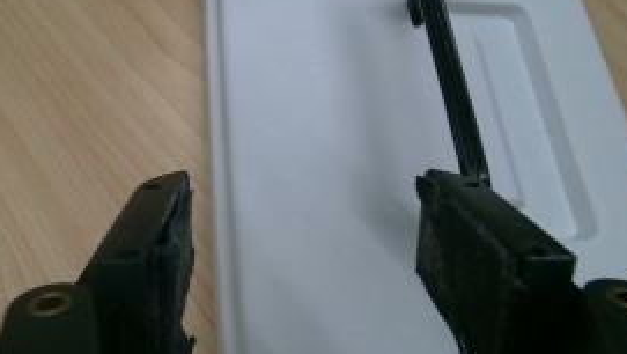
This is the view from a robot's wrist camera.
the black handle at (443, 70) depth (cm) = 17.5
pixel (109, 311) distance to camera (cm) = 6.9
pixel (163, 79) depth value (cm) = 21.1
3D distance between the black handle at (443, 70) and pixel (109, 311) (cm) = 14.0
